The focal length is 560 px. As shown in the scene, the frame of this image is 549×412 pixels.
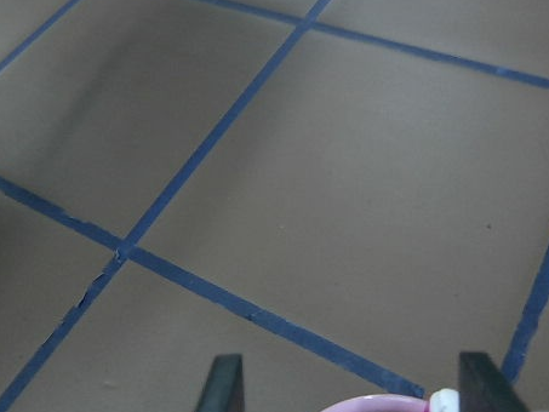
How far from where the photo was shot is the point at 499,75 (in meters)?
0.40

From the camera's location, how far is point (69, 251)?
39.0cm

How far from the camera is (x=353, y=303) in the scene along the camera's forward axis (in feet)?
1.07

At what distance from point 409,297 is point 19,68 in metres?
0.40

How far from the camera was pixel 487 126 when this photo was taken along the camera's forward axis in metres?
0.38

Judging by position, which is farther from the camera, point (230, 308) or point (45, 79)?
point (45, 79)

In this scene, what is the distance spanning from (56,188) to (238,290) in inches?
6.71

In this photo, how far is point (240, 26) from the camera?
19.25 inches

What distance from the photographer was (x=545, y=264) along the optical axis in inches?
12.43

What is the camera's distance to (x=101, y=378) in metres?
0.34

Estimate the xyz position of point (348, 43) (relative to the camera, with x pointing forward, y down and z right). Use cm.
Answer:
(45.1, -13.3, 6.0)

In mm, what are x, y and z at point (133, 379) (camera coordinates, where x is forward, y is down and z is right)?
(330, 98, -79)

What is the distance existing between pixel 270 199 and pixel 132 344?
4.88 inches

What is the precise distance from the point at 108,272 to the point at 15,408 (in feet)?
0.30

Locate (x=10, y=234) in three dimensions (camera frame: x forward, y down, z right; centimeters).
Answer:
(40.8, 2.0, -18.5)

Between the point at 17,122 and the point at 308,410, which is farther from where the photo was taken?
the point at 17,122

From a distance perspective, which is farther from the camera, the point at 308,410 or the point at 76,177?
the point at 76,177

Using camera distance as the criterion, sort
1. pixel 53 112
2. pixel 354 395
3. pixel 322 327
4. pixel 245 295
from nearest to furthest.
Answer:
pixel 354 395 → pixel 322 327 → pixel 245 295 → pixel 53 112

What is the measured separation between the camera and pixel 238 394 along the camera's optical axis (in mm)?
138

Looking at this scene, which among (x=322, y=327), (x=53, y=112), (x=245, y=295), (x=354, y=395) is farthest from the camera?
(x=53, y=112)

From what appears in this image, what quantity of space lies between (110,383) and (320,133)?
8.27 inches

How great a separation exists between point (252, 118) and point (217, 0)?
159 millimetres

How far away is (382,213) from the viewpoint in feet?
1.17
